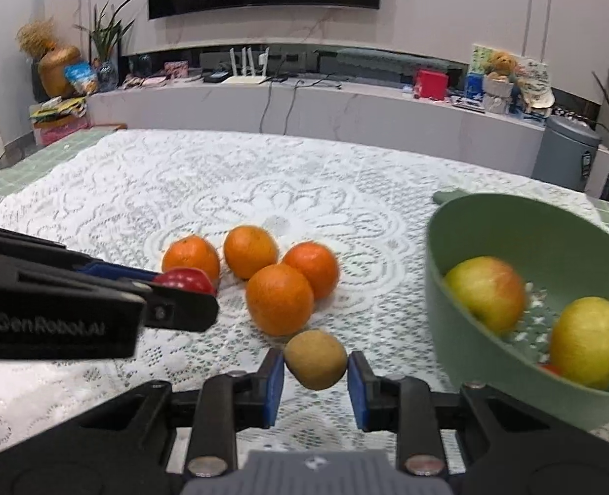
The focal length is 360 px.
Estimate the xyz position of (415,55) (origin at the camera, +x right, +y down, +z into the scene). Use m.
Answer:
(0.534, -0.954, 1.590)

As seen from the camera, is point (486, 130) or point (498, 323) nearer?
point (498, 323)

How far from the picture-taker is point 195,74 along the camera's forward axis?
188.9 centimetres

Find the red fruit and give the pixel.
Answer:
(184, 279)

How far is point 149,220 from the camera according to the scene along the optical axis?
383 millimetres

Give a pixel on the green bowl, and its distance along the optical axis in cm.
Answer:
(555,240), 26.4 cm

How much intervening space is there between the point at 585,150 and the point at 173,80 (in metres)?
2.007

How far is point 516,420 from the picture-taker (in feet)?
0.220

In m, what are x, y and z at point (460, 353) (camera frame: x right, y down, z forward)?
(0.078, 0.053, 0.170)

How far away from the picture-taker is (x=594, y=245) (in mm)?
239

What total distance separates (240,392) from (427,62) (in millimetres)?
1878

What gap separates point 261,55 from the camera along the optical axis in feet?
5.534

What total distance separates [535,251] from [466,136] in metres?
1.370

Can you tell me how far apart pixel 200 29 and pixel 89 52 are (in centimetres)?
84.1

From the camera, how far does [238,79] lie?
1.669 m

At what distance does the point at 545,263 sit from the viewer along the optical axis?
0.274 meters

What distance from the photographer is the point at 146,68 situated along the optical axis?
1.978 meters

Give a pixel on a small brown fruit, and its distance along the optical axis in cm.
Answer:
(315, 359), 13.7 cm

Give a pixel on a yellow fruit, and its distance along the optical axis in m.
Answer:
(589, 342), 0.178 m

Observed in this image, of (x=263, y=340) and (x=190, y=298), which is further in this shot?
(x=263, y=340)

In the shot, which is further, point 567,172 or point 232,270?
point 567,172

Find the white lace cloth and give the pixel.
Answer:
(174,185)
